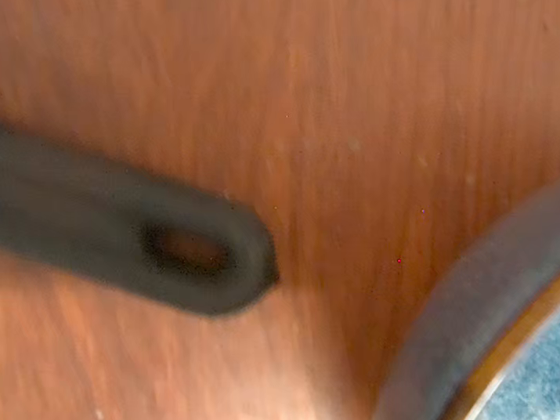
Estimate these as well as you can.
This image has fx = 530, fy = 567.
<question>How far apart are the spot at (381, 57) and the spot at (237, 119) in real space, point to point (cm)? Return JSON.</question>
<answer>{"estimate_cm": 3.4}</answer>
<question>From the camera, how far is the spot at (171, 23) (cm)? Return JSON.</question>
<answer>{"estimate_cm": 10.9}</answer>
<question>dist the spot at (463, 215) to the spot at (247, 284) (cm)? Return JSON.</question>
<answer>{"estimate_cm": 5.4}</answer>
<question>is the camera less than 5.1 centimeters away from the spot at (381, 57)
Return JSON.</question>
<answer>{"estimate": false}</answer>
<question>Could you estimate how far the spot at (463, 215) is from the camera (cm)? Return JSON.</question>
<answer>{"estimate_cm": 12.2}</answer>
<question>How far does the spot at (434, 88) lie from the point of view of this shot (cm)? Return JSON.</question>
<answer>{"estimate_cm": 11.6}</answer>
<question>Looking at this photo, what's the depth of the spot at (263, 180) (cm)? Return JSON.</question>
<answer>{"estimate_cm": 11.7}</answer>
